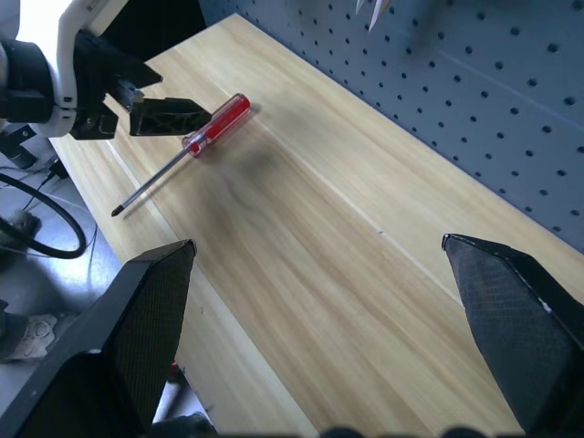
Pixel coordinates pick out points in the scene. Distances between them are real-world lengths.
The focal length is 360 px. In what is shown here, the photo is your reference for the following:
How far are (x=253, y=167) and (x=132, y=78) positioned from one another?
0.14m

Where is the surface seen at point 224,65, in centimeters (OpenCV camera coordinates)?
(-8.1, -19.8, 46.0)

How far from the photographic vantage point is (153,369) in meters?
0.07

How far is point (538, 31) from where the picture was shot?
220mm

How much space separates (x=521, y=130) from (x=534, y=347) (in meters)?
0.26

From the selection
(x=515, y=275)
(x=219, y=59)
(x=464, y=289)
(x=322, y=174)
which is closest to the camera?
(x=515, y=275)

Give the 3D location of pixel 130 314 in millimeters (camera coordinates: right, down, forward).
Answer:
(-29, 18, 66)

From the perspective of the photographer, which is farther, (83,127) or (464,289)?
(83,127)

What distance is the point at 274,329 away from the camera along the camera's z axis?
0.930 feet

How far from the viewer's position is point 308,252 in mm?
312

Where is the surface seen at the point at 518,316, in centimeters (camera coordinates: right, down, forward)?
(4.7, 2.0, 7.2)

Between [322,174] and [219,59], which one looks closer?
[322,174]

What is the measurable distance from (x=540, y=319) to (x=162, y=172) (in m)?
0.36

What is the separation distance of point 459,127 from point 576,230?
12.7cm

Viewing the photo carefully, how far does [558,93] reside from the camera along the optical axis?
23.3 centimetres

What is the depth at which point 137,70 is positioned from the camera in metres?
0.26

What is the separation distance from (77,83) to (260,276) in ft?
0.64

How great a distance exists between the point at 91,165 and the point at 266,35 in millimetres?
279

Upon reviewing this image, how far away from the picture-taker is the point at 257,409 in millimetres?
256

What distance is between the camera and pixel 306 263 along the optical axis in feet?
1.01

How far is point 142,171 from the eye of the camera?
0.38 metres

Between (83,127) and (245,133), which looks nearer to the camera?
(83,127)

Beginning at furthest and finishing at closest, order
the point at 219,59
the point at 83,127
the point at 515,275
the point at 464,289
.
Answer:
the point at 219,59 > the point at 83,127 > the point at 464,289 > the point at 515,275
